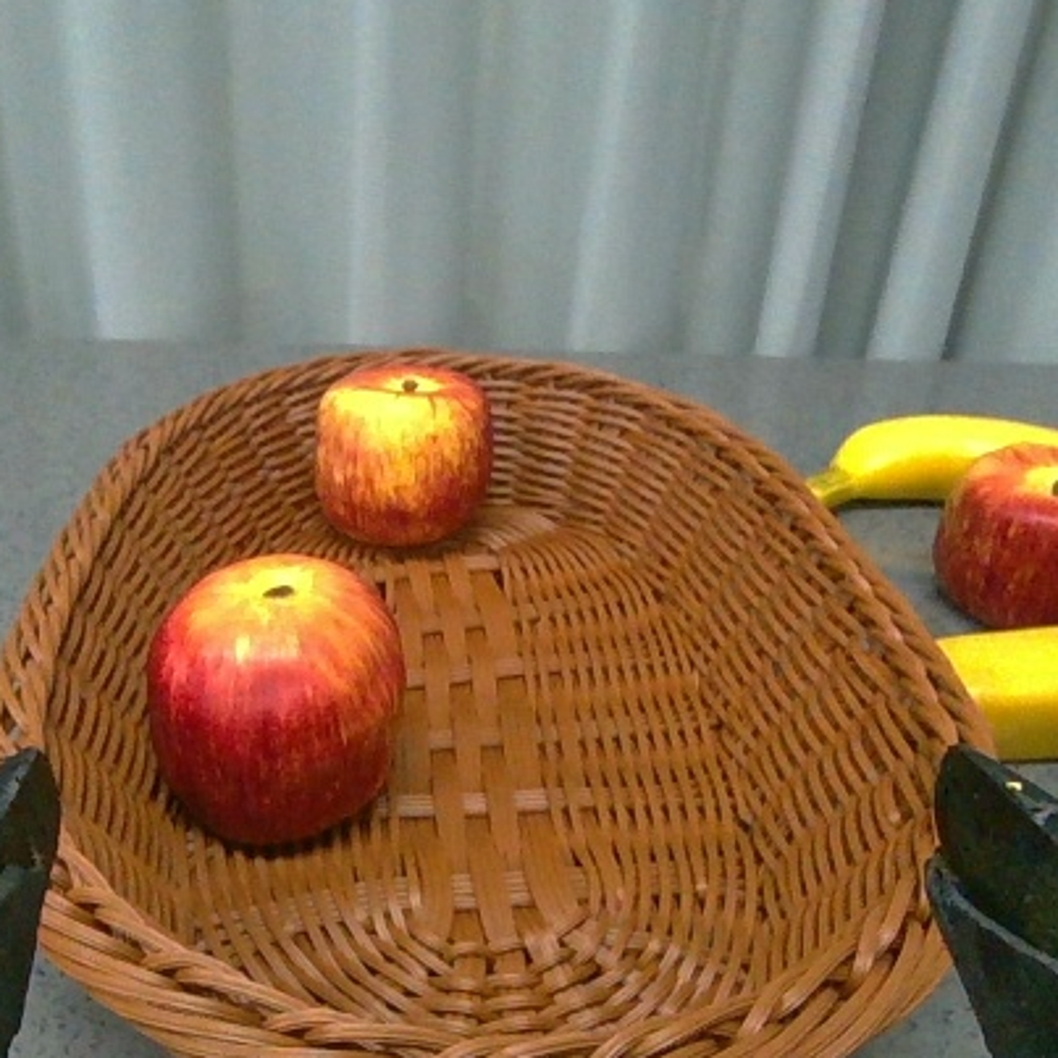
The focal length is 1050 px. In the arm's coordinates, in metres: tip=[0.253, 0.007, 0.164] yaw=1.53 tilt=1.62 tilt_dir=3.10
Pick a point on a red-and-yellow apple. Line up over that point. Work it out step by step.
Red-and-yellow apple: pixel (276, 655)
Where the gripper would land: below the picture
Gap right in the picture ≈ -0.033 m
Gap up in the picture ≈ 0.135 m
Picture right, in the arm's axes = (cos(yaw), sin(yaw)) = (cos(1.53), sin(1.53)) = (0.041, 0.999)
Picture up, in the arm's axes = (-sin(yaw), cos(yaw)) = (-0.999, 0.041)
Move = gap right × picture right + gap up × picture up = -0.033 × (0.041, 0.999) + 0.135 × (-0.999, 0.041) = (-0.136, -0.027) m
New position = tip + move = (0.253, 0.007) + (-0.136, -0.027) = (0.117, -0.020) m
Length of the move = √((-0.136)² + (-0.027)²) = 0.139 m
Lined up before moving (within 0.02 m)? 0.139 ≥ 0.02, so no
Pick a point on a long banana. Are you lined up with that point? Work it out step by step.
Long banana: pixel (901, 458)
Where the gripper would land: below the picture
Gap right in the picture ≈ 0.233 m
Gap up in the picture ≈ 0.360 m
Picture right, in the arm's axes = (cos(yaw), sin(yaw)) = (cos(1.53), sin(1.53)) = (0.041, 0.999)
Picture up, in the arm's axes = (-sin(yaw), cos(yaw)) = (-0.999, 0.041)
Move = gap right × picture right + gap up × picture up = 0.233 × (0.041, 0.999) + 0.360 × (-0.999, 0.041) = (-0.350, 0.248) m
New position = tip + move = (0.253, 0.007) + (-0.350, 0.248) = (-0.097, 0.255) m
Length of the move = √((-0.350)² + 0.248²) = 0.429 m
Lined up (within 0.02 m)? 0.429 ≥ 0.02, so no
